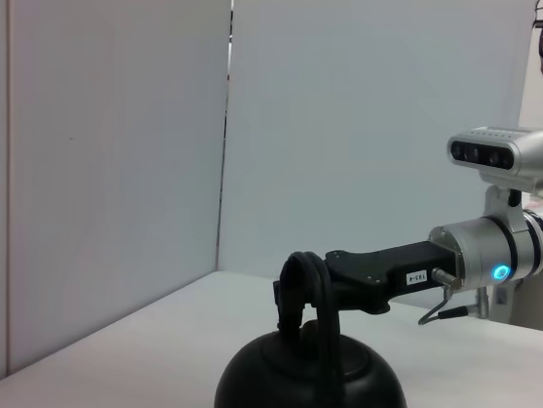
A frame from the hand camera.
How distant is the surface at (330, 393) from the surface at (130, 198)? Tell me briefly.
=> Approximately 39.1 cm.
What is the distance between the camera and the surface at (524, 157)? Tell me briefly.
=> 46.1 cm.
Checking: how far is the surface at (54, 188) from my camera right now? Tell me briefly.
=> Maybe 56.6 cm.
